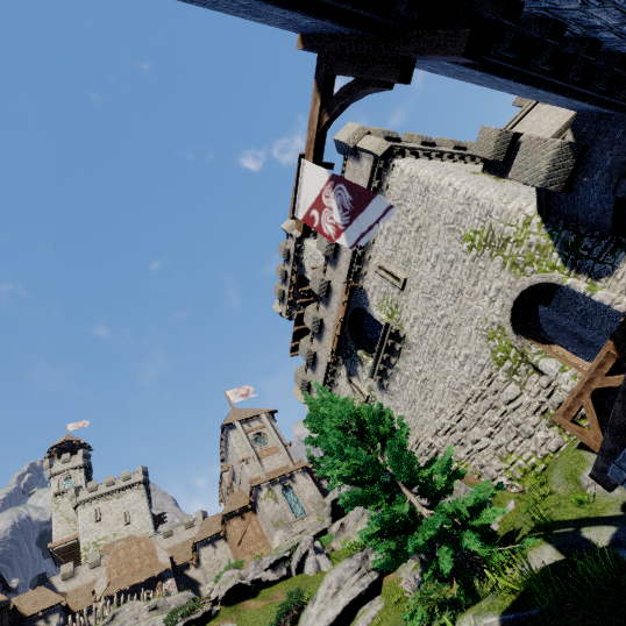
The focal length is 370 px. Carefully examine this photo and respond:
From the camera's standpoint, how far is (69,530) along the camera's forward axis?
57264mm

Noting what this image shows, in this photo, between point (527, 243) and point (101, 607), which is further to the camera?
point (101, 607)

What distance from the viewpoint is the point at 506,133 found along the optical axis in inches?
723

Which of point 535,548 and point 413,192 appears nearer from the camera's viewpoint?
point 535,548

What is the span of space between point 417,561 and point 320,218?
13.1 meters

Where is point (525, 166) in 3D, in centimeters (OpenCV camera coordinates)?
(695, -473, 1240)

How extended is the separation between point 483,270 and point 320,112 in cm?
1172

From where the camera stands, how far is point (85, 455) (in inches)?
2685

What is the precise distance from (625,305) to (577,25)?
9.92 m

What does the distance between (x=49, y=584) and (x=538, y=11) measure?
6475 centimetres

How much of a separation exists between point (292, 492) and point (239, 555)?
24.7 feet

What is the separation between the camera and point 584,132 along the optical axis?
11332 mm

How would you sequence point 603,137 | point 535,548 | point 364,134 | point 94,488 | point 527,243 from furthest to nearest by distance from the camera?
1. point 94,488
2. point 364,134
3. point 527,243
4. point 603,137
5. point 535,548

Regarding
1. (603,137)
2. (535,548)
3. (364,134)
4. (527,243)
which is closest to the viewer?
(535,548)

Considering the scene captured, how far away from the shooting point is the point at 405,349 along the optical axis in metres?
20.8

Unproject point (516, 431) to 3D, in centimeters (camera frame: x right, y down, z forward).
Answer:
(841, 490, 1502)

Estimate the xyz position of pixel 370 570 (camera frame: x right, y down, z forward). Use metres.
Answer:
(2.21, 9.79, 13.53)

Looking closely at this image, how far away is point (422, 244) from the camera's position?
61.7ft

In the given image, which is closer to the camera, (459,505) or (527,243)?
(459,505)

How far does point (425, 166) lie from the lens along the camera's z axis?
1866cm

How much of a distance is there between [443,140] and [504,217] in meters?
13.1

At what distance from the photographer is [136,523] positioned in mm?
57245

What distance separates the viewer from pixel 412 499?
10.2m
